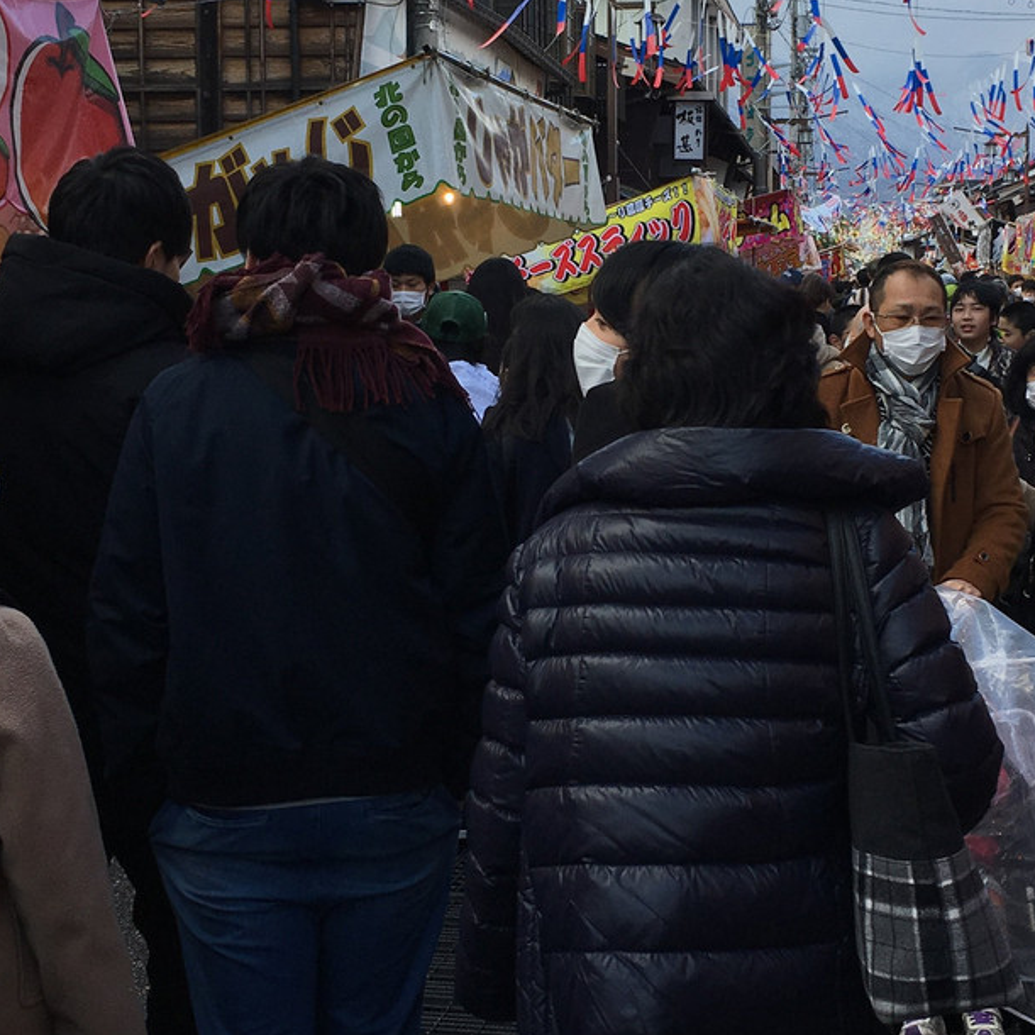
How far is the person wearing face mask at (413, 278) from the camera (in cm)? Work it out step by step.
Opposite edges: (398, 245), (418, 321)
True size ~ 37.8 cm
Size in the image = sqrt((418 - 398)**2 + (321 - 245)**2) = 79 px
Focal length ~ 1520 px
Distance = focal length * true size / size in the image = 1520 * 37.8 / 79 = 727.3 cm
